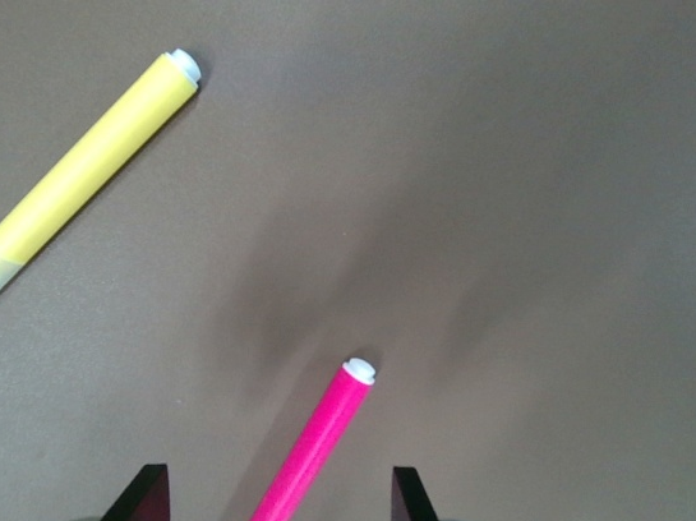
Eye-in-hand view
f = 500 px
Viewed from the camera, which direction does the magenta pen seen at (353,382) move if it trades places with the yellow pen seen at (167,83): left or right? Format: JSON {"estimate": "left"}
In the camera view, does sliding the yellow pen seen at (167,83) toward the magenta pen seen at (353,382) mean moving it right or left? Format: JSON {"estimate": "right"}
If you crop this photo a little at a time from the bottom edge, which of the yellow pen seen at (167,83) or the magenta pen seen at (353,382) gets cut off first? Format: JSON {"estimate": "the magenta pen"}
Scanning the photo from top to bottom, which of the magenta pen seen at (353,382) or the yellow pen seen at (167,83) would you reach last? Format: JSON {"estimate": "the magenta pen"}
